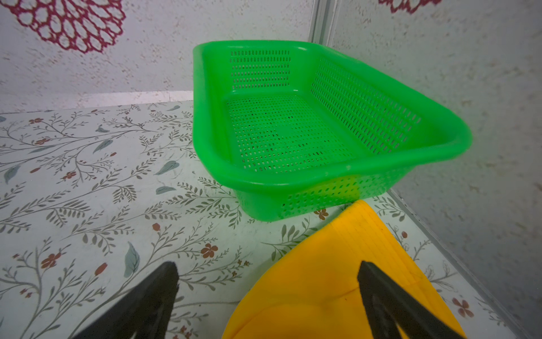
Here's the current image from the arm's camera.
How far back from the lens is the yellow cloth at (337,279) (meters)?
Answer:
approx. 0.157 m
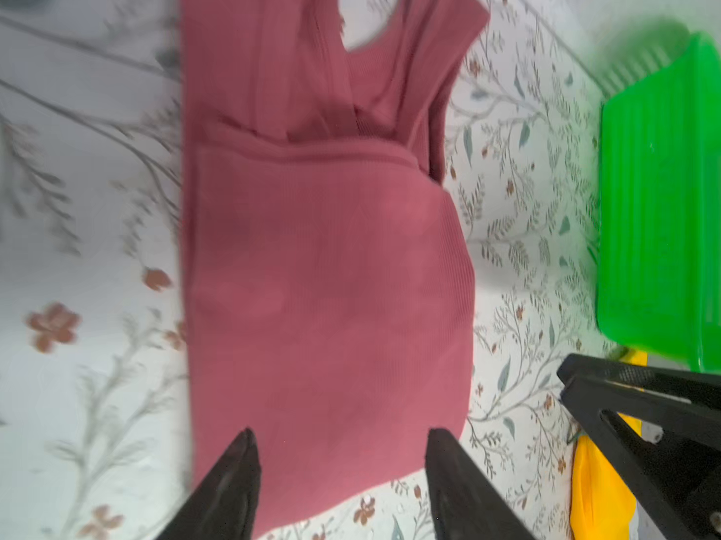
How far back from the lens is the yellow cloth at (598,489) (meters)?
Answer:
approx. 0.370 m
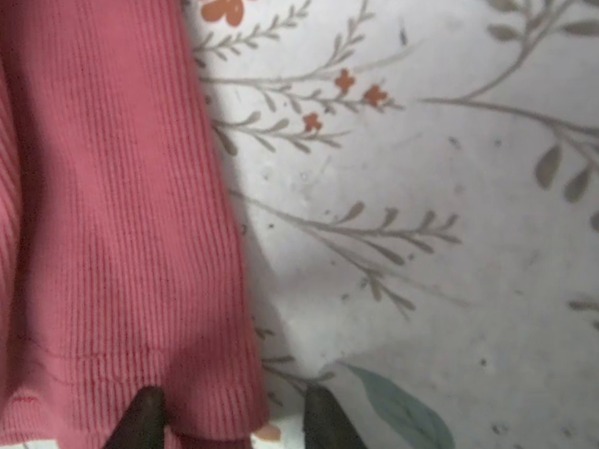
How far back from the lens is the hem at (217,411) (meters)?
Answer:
approx. 0.099 m
